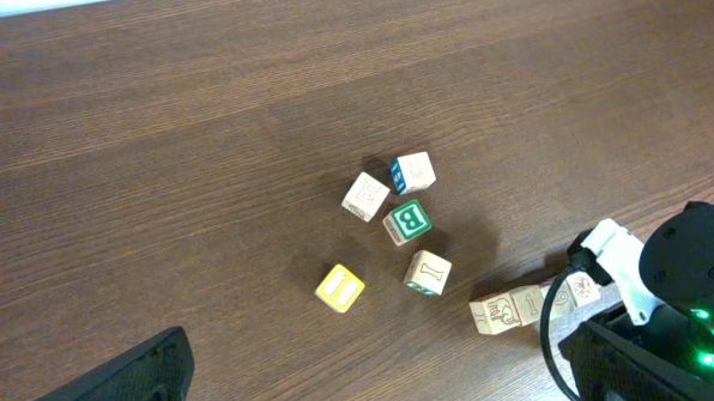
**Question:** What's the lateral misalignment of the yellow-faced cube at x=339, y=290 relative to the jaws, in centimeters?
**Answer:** 3.7 centimeters left.

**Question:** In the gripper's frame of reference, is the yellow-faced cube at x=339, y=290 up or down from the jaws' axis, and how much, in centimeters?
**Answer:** 12.9 centimeters down.

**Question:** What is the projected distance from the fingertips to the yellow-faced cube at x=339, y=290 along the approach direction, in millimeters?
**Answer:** 188 millimeters.

